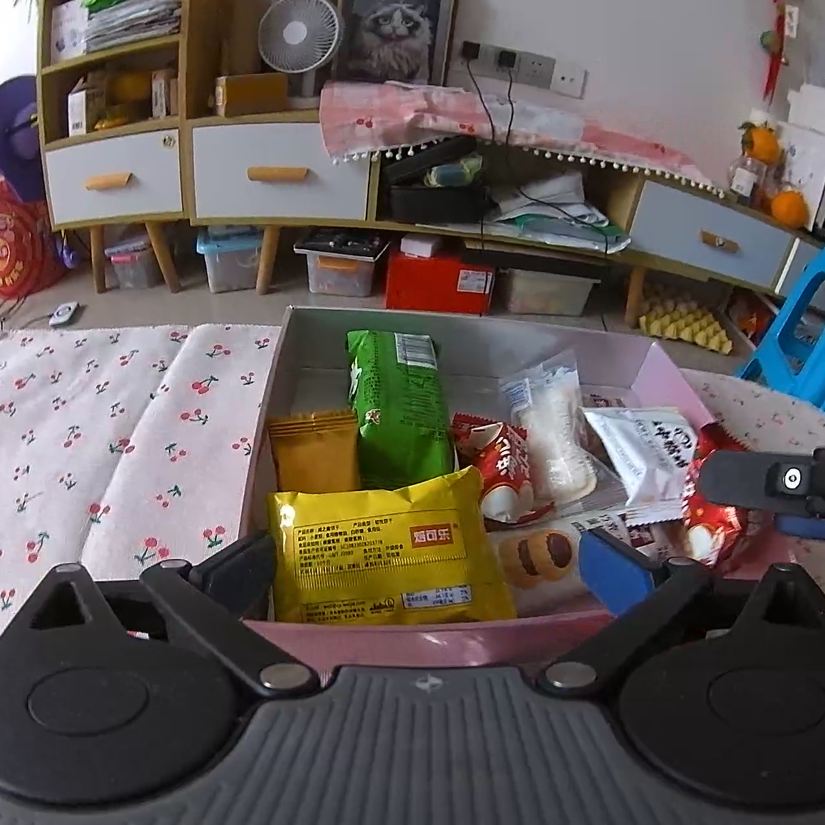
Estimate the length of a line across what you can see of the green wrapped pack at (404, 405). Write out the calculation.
True size ≈ 4.3 cm
Edges: (355, 412), (443, 400)
Apparent size = √((443 − 355)² + (412 − 400)²) = 89 px
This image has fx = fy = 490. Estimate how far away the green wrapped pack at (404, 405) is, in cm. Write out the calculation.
Distance = focal length × true size ÷ apparent size = 490 × 4.3 ÷ 89 = 23.7 cm
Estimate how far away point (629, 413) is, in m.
0.26
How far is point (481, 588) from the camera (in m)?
0.17
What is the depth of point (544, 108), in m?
0.83
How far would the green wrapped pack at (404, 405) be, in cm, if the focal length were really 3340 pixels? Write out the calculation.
Distance = focal length × true size ÷ apparent size = 3340 × 4.3 ÷ 89 = 161.4 cm
